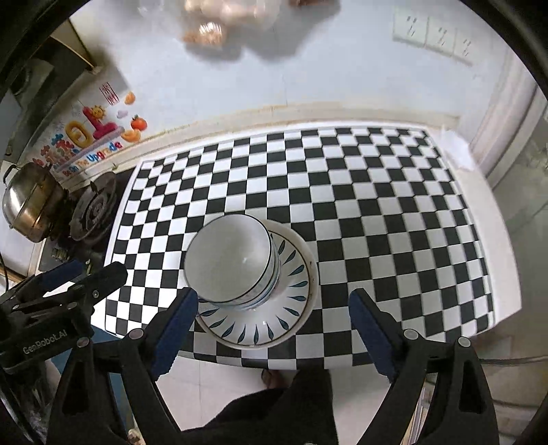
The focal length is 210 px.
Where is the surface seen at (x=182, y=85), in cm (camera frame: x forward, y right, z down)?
(40.2, -22.8, -36.8)

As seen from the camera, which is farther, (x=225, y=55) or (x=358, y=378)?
(x=358, y=378)

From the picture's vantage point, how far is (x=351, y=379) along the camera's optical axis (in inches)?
32.55

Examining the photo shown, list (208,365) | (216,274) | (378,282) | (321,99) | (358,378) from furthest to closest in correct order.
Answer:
(208,365)
(358,378)
(321,99)
(378,282)
(216,274)

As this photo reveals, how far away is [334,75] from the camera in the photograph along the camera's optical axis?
1.266 feet

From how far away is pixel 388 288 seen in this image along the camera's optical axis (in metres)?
0.302

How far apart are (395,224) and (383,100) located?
34.9cm

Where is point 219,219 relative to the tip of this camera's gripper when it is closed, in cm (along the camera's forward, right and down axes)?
(13.1, -6.8, -5.2)

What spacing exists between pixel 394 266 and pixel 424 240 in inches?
3.45

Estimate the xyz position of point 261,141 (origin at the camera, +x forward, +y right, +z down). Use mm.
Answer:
(490, -29, -224)

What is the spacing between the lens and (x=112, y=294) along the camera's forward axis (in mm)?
375

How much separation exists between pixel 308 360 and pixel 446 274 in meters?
0.288

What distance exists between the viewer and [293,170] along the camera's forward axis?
43.4 cm

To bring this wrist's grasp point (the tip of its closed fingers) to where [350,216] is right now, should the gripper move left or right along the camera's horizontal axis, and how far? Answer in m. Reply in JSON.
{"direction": "right", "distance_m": 0.140}

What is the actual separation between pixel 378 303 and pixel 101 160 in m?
0.982

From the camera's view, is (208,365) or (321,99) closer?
(321,99)

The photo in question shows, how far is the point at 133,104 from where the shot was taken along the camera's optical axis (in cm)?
42.1

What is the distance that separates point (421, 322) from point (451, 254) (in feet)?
0.486

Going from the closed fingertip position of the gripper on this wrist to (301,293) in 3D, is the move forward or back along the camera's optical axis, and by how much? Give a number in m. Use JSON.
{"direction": "forward", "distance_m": 0.160}

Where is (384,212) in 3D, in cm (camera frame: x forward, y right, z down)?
(36.0, 21.1, -3.6)

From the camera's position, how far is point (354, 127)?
47.1 cm

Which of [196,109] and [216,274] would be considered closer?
[216,274]

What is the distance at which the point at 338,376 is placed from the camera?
2.783ft

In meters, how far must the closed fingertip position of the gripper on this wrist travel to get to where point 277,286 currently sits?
0.179

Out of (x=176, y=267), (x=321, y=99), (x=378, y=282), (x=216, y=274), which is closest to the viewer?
(x=216, y=274)

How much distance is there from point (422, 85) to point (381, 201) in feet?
1.223

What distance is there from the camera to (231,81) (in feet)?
1.344
